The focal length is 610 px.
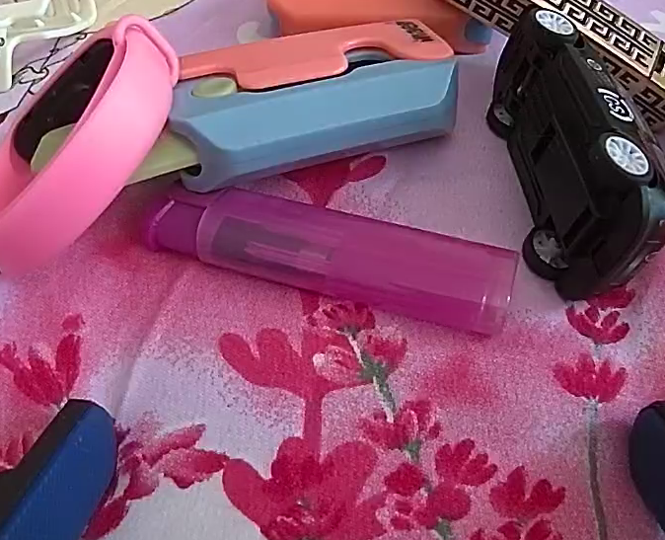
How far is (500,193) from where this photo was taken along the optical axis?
0.453 ft

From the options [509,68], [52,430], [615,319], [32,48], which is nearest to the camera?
[52,430]

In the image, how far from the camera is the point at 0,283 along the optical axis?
5.12 inches

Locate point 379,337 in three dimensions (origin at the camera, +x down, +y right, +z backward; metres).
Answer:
(0.013, 0.009, -0.117)

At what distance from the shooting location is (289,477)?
0.333 ft

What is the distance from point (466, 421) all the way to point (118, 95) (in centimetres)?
9.1

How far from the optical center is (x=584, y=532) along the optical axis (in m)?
0.091

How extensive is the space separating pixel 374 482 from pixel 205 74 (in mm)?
98

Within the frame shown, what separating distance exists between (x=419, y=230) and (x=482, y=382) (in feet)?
0.113

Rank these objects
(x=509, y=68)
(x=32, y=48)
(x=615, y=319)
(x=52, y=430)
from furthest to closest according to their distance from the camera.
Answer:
(x=32, y=48)
(x=509, y=68)
(x=615, y=319)
(x=52, y=430)

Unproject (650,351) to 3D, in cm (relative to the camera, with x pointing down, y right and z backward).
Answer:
(1.8, 6.5, -11.1)

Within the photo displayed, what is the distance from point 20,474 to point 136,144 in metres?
0.066

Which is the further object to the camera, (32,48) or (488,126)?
(32,48)

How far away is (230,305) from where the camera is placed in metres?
0.124

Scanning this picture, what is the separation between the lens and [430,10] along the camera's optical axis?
163 mm

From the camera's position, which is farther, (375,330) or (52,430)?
(375,330)

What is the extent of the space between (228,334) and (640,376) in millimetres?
83

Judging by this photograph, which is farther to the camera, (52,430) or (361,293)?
(361,293)

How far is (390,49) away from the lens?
139 mm

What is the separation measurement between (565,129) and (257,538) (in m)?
0.099

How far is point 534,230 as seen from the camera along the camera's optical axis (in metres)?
0.126

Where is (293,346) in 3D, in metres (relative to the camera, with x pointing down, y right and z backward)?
(0.015, -0.008, -0.117)

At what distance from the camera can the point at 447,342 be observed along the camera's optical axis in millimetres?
116
